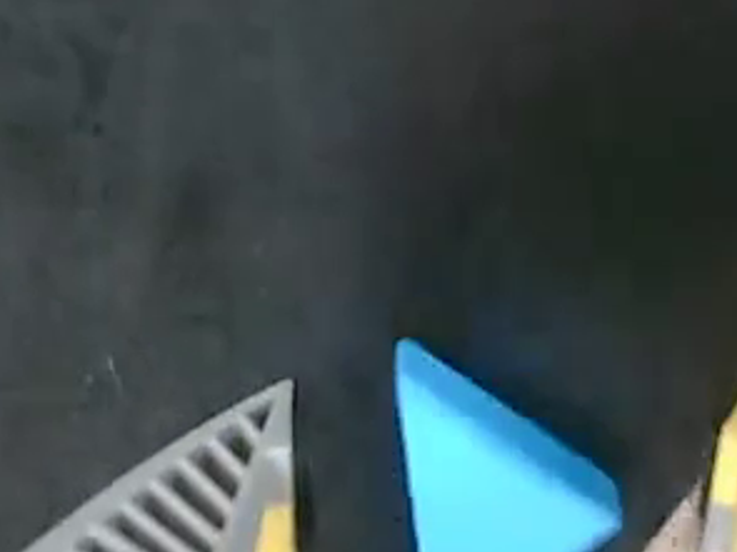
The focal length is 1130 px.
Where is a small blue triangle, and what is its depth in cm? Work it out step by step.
Location: (510, 505)
Edge pixels: (411, 499), (599, 473)
Span in pixels = √((599 - 411)² + (499 - 473)²) = 190 px
True span ≈ 2.2 cm
Distance from the camera = focal length · true span / span in pixels = 1130 · 2.2 / 190 = 13.1 cm
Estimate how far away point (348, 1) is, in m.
0.107
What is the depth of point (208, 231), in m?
0.122
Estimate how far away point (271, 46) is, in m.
0.110
